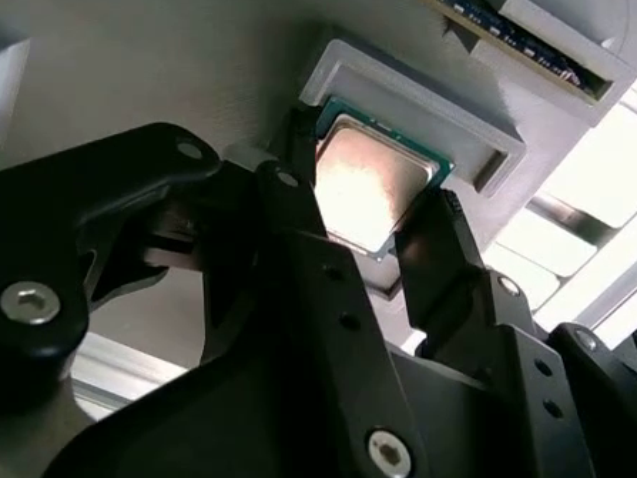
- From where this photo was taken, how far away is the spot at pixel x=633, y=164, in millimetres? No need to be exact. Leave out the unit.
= 164
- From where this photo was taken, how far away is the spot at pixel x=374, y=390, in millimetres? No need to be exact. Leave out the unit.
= 73
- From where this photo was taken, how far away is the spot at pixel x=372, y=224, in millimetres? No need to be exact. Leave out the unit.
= 158
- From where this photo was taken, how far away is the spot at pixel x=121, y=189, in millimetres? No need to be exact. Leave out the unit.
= 92
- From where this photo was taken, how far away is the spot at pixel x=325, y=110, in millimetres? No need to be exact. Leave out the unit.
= 138
